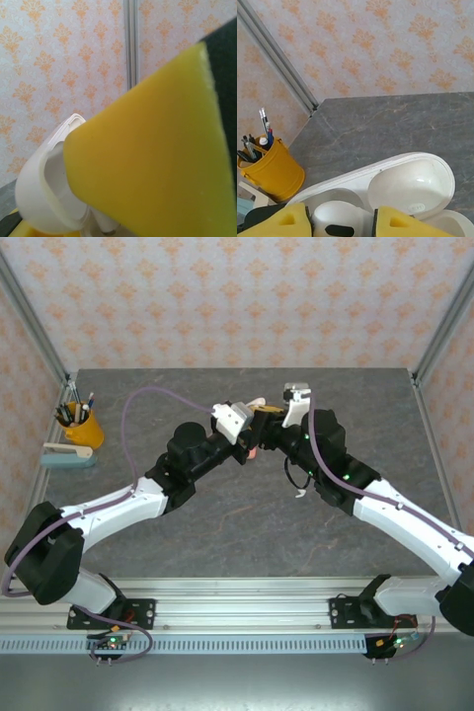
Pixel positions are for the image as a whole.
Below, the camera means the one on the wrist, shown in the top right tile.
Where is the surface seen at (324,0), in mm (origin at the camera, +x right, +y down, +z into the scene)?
(-65, -249, 621)

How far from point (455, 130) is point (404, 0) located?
10.04 inches

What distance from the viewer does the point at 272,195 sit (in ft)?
2.06

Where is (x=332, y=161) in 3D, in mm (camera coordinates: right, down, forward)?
(-51, 92, 655)

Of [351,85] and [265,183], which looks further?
[351,85]

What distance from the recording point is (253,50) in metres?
0.78

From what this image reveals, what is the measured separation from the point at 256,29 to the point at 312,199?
2.487 ft

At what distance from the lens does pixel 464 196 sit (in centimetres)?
44.9

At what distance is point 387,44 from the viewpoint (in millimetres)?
628

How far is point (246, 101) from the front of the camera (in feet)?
2.52

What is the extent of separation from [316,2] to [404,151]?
364 millimetres

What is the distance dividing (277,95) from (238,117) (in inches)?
5.30

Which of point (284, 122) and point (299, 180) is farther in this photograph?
point (284, 122)

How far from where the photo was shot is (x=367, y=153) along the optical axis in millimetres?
621

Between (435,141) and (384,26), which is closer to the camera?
(435,141)

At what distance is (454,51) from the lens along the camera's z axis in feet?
1.85

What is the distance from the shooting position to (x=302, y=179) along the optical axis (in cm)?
64.8
